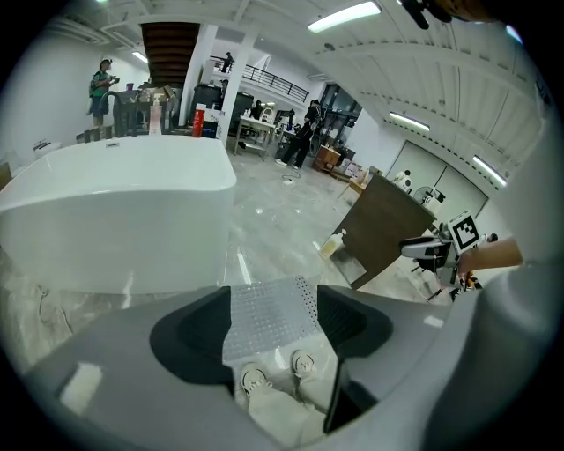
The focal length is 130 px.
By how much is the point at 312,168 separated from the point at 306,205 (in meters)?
2.88

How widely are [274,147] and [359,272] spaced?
3561 millimetres

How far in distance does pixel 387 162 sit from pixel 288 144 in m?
3.77

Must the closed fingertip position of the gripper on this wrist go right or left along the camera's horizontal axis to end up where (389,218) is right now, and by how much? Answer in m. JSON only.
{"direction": "right", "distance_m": 0.683}

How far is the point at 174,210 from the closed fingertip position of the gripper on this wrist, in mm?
324

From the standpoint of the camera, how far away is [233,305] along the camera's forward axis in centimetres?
59.7

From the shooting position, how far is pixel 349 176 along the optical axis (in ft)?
15.67

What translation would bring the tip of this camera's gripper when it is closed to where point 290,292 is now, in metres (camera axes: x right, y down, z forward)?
(0.066, 0.371, 0.643)

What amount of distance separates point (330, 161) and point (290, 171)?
2033 millimetres

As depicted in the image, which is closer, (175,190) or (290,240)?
(175,190)

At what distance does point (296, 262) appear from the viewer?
37.55 inches

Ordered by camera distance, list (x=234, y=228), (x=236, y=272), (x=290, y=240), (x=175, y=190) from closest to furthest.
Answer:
(x=175, y=190) < (x=236, y=272) < (x=234, y=228) < (x=290, y=240)

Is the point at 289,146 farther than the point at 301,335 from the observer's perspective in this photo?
Yes

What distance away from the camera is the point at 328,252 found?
102.0 cm

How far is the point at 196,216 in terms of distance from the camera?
1.049 ft

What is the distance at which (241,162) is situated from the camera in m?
2.31

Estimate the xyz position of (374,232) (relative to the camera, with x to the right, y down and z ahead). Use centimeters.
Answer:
(64.2, 6.3, 76.7)

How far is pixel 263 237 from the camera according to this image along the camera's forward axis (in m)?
1.04

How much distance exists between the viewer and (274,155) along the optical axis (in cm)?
344.9

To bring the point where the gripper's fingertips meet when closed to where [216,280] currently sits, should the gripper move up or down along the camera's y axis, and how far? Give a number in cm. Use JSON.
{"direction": "down", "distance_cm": 24.2}

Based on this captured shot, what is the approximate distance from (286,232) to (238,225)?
16.88 inches

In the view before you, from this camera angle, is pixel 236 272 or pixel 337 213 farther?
pixel 337 213

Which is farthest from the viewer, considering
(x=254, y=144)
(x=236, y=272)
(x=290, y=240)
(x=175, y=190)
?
(x=254, y=144)

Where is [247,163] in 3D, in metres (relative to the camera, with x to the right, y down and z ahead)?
(-0.580, -1.113, 2.337)

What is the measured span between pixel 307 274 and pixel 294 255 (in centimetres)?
17.8

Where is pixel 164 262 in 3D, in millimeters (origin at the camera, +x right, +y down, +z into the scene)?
(-396, 138, 369)

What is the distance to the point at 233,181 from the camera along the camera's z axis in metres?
0.36
